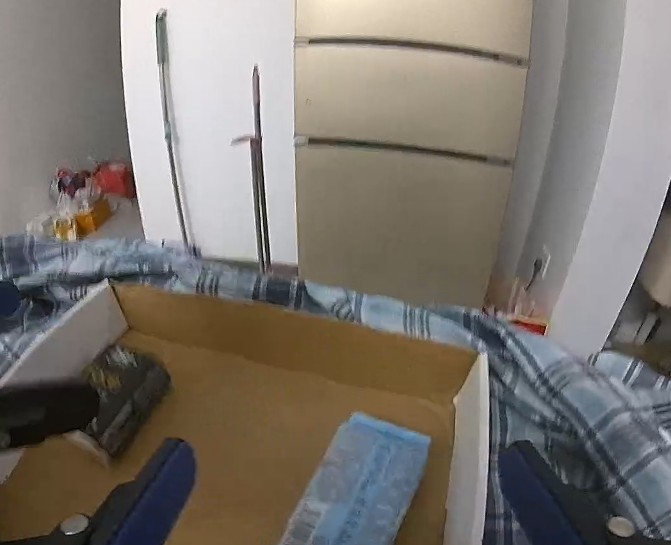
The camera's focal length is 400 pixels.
Query: Find which of pixel column 349, row 256 and pixel column 351, row 510 lies farther from the camera.
Result: Of pixel column 349, row 256 and pixel column 351, row 510, the camera is farther from pixel column 349, row 256.
Query: Find which of the blue tissue pack at column 351, row 523 and pixel column 57, row 458 lies farther from the camera.
Result: Of the blue tissue pack at column 351, row 523 and pixel column 57, row 458, the camera is farther from pixel column 57, row 458.
Query: Find which of pixel column 669, row 249 and pixel column 259, row 512 lies farther from the camera.
Result: Of pixel column 669, row 249 and pixel column 259, row 512, the camera is farther from pixel column 669, row 249.
Query: Find which of pixel column 291, row 168 and pixel column 77, row 169 lies farther from the camera.
Result: Of pixel column 291, row 168 and pixel column 77, row 169, the camera is farther from pixel column 77, row 169.
Query: How much is the distance from pixel column 291, row 168 to pixel column 351, row 510? (in cm) Round it.
Result: The estimated distance from pixel column 351, row 510 to pixel column 291, row 168 is 149 cm.
